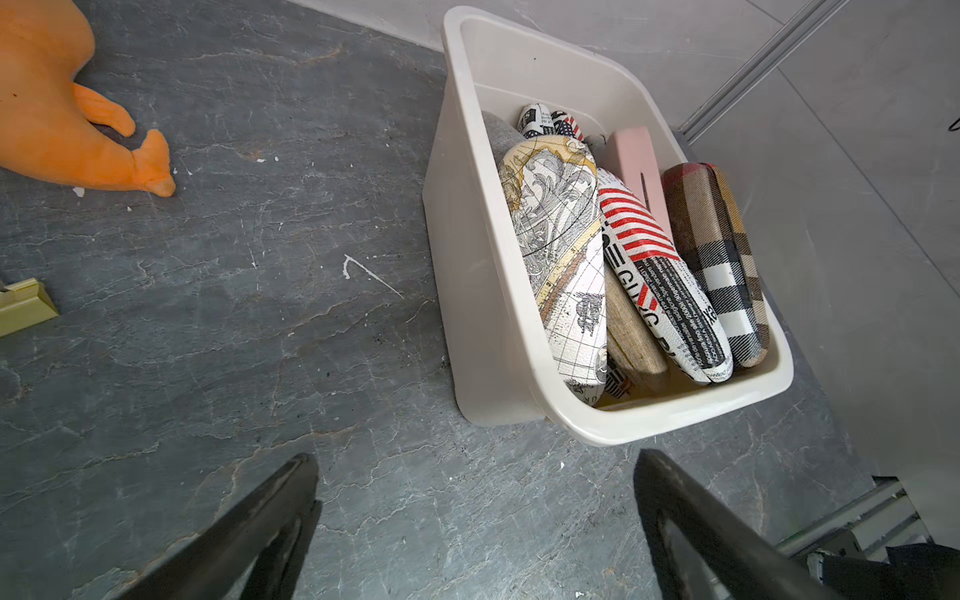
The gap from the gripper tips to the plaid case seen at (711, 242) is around 24.3 cm.
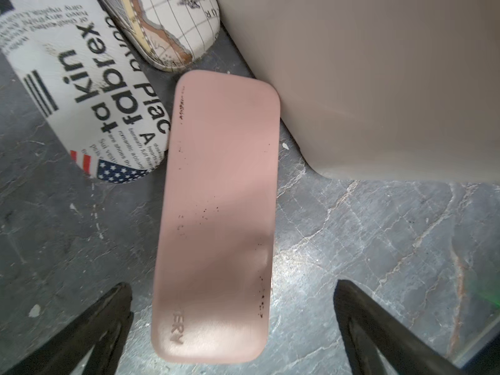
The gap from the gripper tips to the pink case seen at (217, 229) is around 3.8 cm.
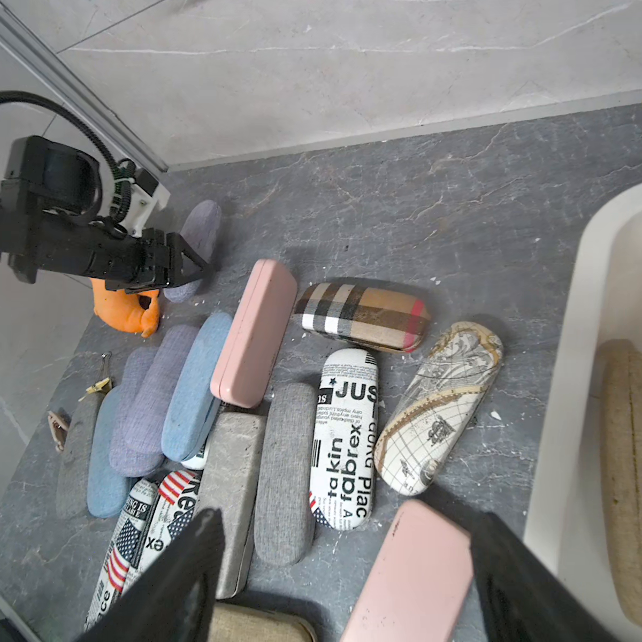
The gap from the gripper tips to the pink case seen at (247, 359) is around 32.3 cm.
